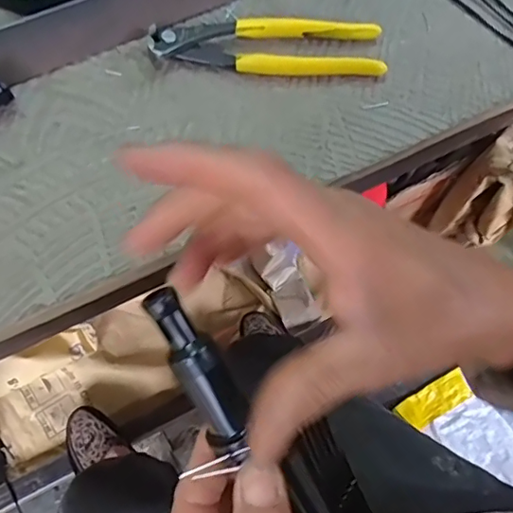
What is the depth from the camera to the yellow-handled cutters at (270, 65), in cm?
37.8
